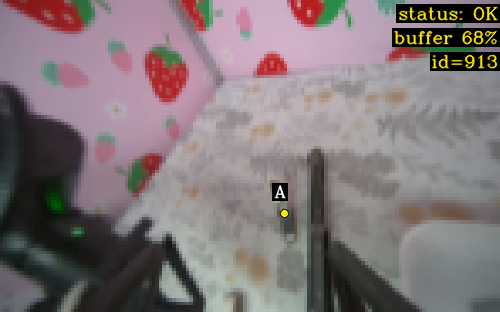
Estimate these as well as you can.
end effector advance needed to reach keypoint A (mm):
176
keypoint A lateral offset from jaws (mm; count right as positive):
+71
